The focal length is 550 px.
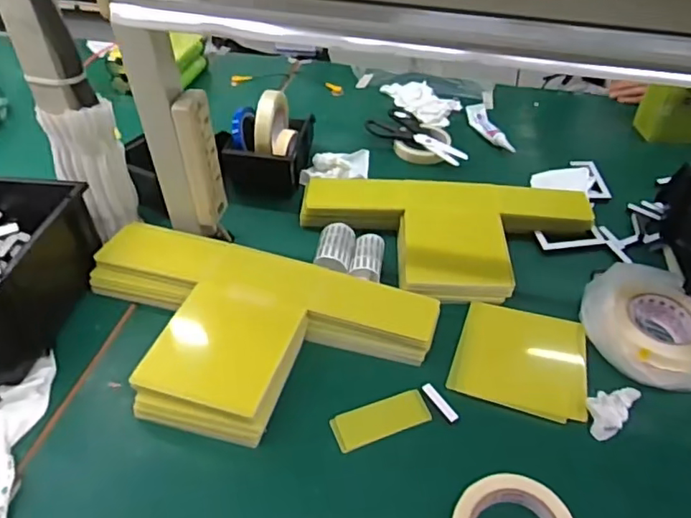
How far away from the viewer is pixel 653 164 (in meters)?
0.979

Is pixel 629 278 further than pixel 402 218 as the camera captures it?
No

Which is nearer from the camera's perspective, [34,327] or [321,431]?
[321,431]

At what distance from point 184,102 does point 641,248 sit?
62.9 centimetres

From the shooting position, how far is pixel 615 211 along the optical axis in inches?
32.49

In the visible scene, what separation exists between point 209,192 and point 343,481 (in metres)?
0.382

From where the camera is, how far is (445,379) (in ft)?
2.014

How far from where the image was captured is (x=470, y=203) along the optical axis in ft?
2.458

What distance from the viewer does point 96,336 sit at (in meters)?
0.672

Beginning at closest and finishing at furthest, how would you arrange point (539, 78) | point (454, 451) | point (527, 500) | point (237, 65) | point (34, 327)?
point (527, 500) → point (454, 451) → point (34, 327) → point (237, 65) → point (539, 78)

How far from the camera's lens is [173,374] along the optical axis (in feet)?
1.911

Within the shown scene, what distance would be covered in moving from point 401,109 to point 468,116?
0.124m

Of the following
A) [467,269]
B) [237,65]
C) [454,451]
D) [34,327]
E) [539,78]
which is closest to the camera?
[454,451]

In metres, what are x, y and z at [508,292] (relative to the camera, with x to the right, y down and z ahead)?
(0.207, 0.042, 0.685)

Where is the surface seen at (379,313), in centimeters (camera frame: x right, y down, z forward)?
(4.0, 6.3, 63.8)

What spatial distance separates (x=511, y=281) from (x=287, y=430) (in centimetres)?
32.4

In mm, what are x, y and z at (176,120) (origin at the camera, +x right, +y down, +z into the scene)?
(-190, -157, 650)

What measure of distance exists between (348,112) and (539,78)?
660 mm

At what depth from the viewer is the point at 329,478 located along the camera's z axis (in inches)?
21.82

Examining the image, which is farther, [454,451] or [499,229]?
[499,229]

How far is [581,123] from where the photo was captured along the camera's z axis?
1105 millimetres

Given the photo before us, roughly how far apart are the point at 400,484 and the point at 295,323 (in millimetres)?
205

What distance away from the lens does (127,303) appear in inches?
27.85
